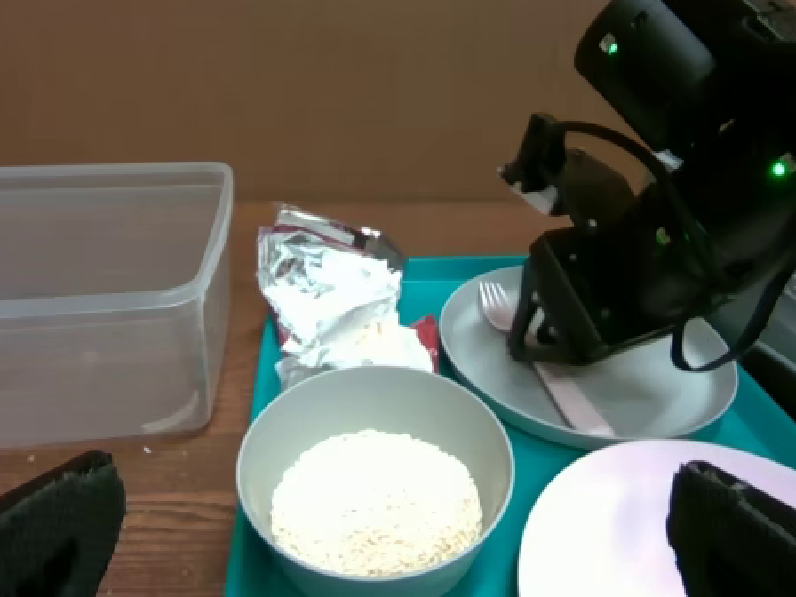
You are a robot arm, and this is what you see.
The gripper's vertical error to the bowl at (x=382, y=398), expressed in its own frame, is 11.7 centimeters down.
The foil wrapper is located 29.9 centimeters from the end effector's fingertips.
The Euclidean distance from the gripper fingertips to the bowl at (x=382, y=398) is 21.0 centimeters.
